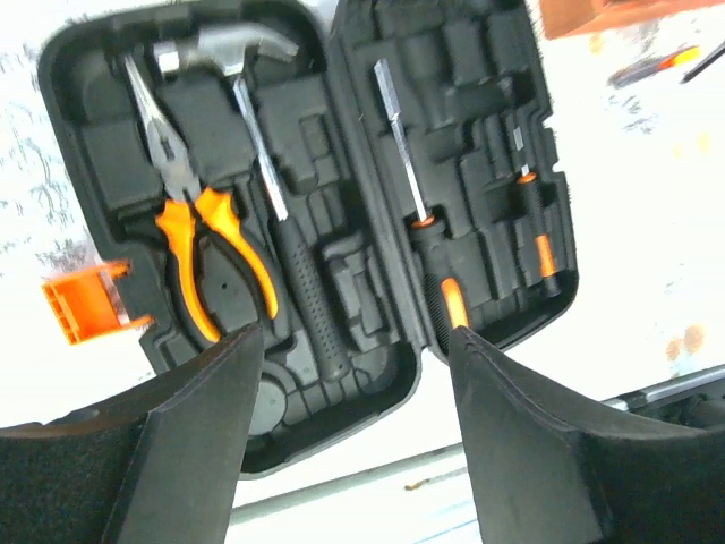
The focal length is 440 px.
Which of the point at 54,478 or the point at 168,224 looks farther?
the point at 168,224

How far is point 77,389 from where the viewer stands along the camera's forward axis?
23.7 centimetres

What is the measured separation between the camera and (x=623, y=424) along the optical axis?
0.067 m

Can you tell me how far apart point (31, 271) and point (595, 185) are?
0.413m

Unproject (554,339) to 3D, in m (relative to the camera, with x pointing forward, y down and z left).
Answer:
(0.381, 0.053, -0.165)

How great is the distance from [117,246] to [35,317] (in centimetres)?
6.7

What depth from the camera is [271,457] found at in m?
0.259

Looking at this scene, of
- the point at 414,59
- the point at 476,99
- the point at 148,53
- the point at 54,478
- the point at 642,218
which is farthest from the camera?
the point at 642,218

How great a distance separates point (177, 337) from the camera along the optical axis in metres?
0.228

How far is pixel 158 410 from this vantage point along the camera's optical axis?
0.078 metres

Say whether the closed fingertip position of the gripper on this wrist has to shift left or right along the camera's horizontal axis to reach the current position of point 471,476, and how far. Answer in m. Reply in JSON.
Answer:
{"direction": "right", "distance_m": 0.033}

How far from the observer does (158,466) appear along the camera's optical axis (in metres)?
0.074

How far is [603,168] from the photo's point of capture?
1.260ft

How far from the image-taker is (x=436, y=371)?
33.3 cm

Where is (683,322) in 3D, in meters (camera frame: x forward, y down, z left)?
(0.456, 0.046, -0.334)

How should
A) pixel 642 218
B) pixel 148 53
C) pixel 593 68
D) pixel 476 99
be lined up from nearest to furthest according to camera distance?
1. pixel 148 53
2. pixel 476 99
3. pixel 593 68
4. pixel 642 218

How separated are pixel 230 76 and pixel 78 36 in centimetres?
6.7

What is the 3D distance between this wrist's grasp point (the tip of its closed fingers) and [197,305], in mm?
120

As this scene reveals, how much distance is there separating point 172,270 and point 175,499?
0.167m

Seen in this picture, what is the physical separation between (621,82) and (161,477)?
0.451 m

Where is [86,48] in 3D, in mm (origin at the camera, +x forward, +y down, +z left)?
(206, -109, 132)

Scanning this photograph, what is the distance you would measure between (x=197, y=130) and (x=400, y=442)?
24.9 centimetres

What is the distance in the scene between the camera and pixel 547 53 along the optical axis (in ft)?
1.133

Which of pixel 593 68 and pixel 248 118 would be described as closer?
pixel 248 118

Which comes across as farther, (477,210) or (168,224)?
(477,210)

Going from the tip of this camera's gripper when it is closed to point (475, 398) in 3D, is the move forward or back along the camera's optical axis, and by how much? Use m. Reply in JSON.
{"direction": "back", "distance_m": 0.034}

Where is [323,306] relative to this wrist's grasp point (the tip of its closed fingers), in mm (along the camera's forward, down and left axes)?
(116, -1, 21)
